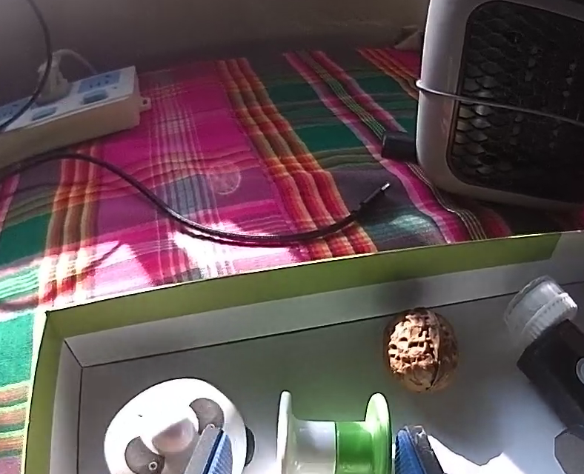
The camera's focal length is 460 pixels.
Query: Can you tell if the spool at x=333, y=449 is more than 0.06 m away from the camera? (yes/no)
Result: yes
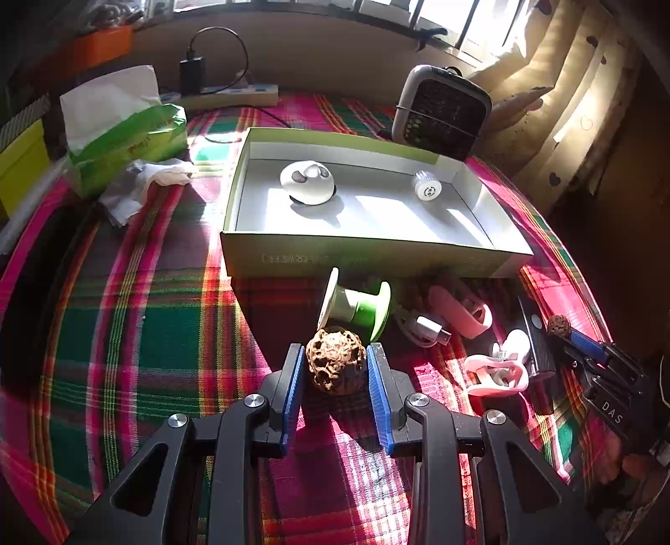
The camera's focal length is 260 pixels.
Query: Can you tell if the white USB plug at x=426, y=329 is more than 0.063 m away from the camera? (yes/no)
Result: yes
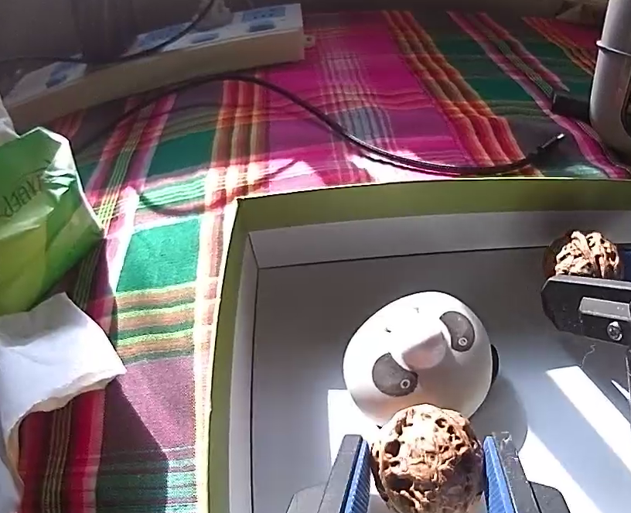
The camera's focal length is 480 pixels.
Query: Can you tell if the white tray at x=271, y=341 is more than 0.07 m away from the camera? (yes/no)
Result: yes
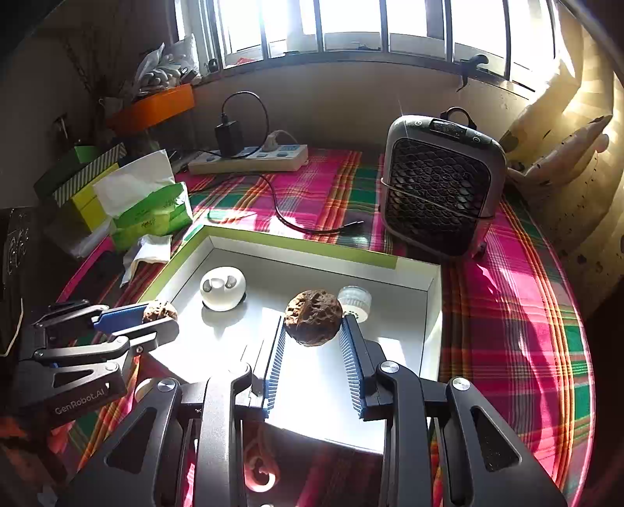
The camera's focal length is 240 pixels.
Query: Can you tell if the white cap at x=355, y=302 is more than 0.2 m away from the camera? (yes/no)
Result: no
